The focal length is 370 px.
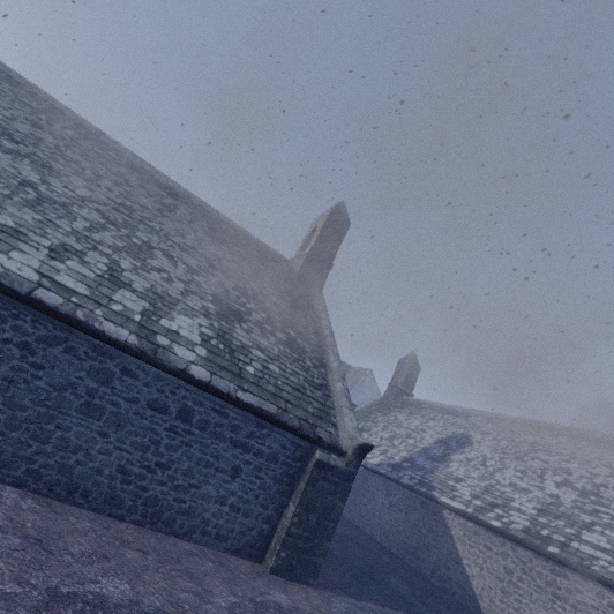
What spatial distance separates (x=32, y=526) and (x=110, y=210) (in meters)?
7.42

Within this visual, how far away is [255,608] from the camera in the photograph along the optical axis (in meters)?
6.07

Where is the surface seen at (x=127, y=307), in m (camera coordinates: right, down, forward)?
(-3.76, 0.02, 7.72)

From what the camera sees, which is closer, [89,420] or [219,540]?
[89,420]

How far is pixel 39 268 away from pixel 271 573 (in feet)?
25.2

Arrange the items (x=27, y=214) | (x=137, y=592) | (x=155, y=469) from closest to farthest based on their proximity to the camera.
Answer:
(x=137, y=592) < (x=155, y=469) < (x=27, y=214)

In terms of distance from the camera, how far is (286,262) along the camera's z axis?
1578 cm

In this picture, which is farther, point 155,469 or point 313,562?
point 313,562

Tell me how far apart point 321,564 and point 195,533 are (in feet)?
9.74

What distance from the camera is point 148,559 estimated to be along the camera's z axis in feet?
19.6

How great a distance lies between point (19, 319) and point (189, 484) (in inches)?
174

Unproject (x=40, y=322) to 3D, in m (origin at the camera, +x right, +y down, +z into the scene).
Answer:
(-4.75, 0.28, 6.56)

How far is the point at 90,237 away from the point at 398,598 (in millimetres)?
12502

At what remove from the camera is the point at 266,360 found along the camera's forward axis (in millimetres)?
9613

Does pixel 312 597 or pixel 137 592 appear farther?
pixel 312 597

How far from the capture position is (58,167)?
9680 mm

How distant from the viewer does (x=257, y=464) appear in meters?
8.17

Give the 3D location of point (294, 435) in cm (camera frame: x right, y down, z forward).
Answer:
(-29, 303, 869)

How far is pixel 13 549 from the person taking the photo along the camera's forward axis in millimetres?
4645

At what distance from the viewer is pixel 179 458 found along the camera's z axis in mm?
7431

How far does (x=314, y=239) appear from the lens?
52.9 ft

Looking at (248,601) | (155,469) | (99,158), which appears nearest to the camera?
(248,601)

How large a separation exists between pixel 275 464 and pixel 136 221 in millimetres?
7487
